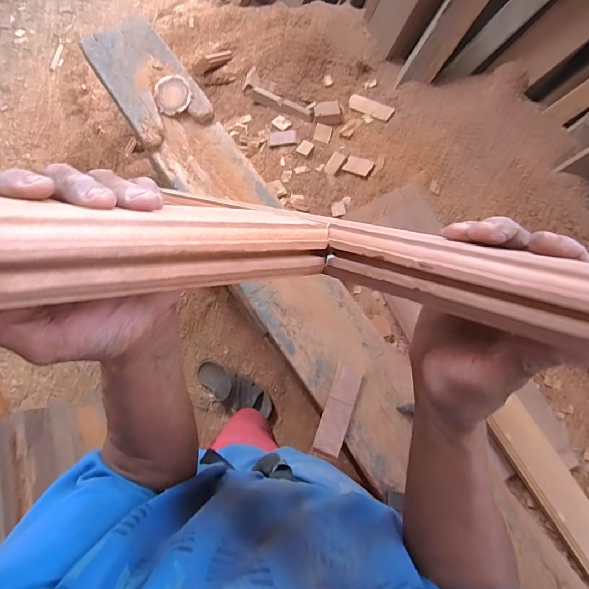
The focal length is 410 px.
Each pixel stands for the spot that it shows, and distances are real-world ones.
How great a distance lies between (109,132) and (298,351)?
1.23 metres

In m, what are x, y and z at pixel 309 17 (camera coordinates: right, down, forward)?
(0.043, -0.889, 1.246)

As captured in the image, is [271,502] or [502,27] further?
[502,27]

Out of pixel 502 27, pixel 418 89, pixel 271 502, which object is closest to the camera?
pixel 271 502

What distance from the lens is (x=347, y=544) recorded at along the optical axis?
37.3cm

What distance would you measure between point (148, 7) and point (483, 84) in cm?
181.0

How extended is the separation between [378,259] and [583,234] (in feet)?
2.96

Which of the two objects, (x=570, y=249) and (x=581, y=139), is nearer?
(x=570, y=249)

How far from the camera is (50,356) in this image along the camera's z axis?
20.2 centimetres

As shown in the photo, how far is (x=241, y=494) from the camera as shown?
0.39 meters

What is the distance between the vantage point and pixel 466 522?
0.35m

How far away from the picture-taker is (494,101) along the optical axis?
1.04 metres

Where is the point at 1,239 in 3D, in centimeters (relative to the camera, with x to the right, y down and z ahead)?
(-11.0, -2.1, 14.1)

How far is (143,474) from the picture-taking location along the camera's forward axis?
34.2 centimetres

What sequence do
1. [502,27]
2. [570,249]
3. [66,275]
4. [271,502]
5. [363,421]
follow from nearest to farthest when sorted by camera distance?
1. [66,275]
2. [570,249]
3. [271,502]
4. [363,421]
5. [502,27]

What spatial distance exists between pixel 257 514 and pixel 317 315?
1.571 ft

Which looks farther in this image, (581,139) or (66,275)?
(581,139)

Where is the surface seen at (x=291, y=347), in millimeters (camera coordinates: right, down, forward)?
(-10, 100, 797)

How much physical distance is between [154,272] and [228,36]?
5.406 ft

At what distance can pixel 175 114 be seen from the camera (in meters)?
0.92

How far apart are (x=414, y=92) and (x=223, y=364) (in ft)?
3.42

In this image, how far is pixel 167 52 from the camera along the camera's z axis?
37.08 inches

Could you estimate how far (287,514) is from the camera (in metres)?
0.39
